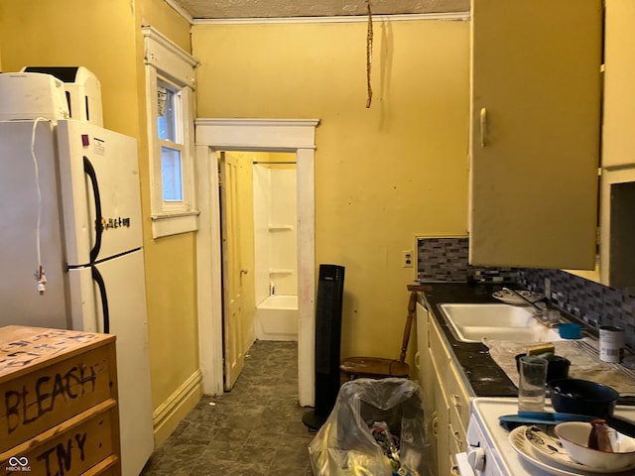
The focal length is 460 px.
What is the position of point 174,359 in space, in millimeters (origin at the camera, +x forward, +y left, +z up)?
(3037, 940, -797)

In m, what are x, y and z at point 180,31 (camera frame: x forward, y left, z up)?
(3.12, 0.93, 1.40)

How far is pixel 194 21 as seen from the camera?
3.27 metres

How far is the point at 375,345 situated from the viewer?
339 centimetres

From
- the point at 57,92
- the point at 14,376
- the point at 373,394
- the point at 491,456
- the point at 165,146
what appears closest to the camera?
the point at 491,456

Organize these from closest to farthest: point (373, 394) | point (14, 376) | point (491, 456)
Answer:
point (491, 456), point (14, 376), point (373, 394)

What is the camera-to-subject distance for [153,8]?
275 centimetres

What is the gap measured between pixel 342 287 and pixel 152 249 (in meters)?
1.25

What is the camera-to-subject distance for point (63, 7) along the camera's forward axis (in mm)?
2385

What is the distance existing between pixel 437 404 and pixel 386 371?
0.85m

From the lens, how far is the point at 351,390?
7.66ft

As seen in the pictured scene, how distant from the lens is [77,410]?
5.52ft

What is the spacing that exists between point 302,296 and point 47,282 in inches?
69.7

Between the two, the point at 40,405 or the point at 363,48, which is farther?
the point at 363,48

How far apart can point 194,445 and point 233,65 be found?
2.55 metres

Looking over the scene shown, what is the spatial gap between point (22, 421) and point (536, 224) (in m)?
1.74

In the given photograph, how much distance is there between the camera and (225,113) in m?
3.33

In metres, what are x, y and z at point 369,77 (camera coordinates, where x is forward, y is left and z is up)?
(3.16, -0.36, 1.09)

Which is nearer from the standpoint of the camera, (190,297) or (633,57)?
(633,57)

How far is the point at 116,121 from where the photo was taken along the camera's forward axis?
2.47m

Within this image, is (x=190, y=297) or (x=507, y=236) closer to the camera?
(x=507, y=236)

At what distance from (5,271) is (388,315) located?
2353mm

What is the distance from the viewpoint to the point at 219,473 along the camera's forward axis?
2.59m
